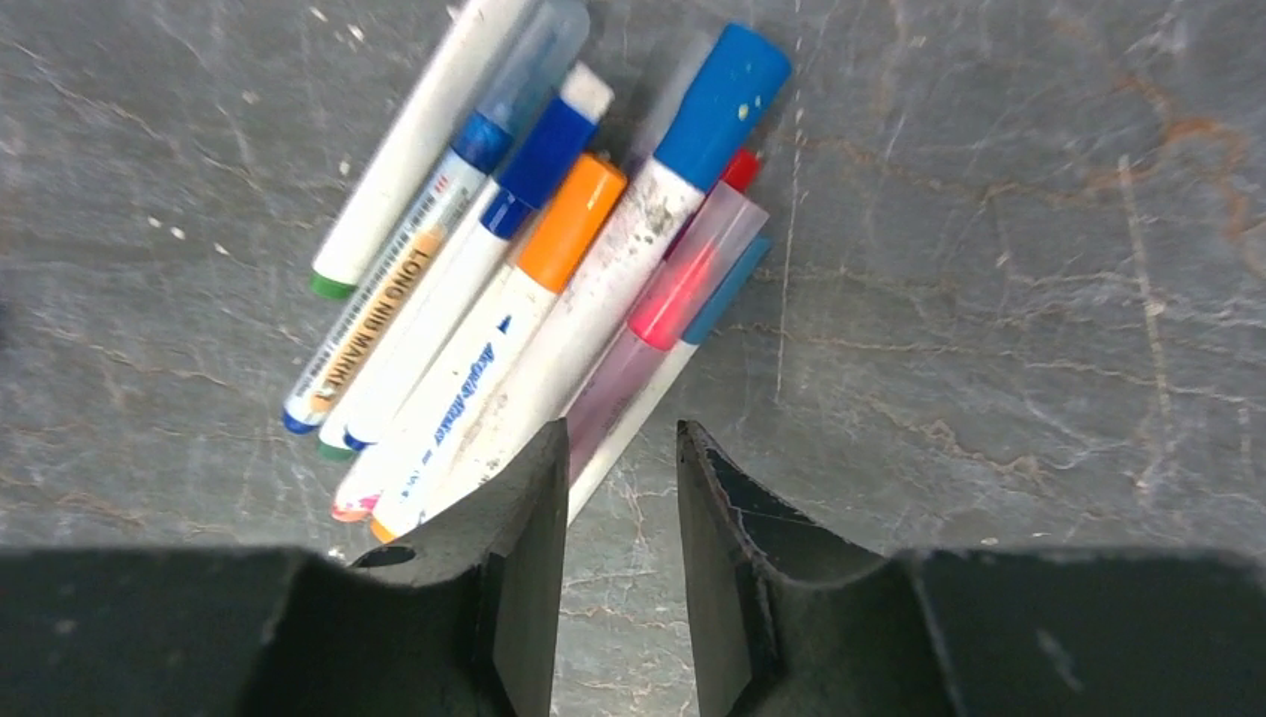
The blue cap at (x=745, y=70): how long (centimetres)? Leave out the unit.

3.1

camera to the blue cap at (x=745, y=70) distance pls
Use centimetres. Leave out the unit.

12.8

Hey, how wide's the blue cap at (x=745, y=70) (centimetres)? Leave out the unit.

1.5

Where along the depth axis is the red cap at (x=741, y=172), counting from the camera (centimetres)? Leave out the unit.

14.5

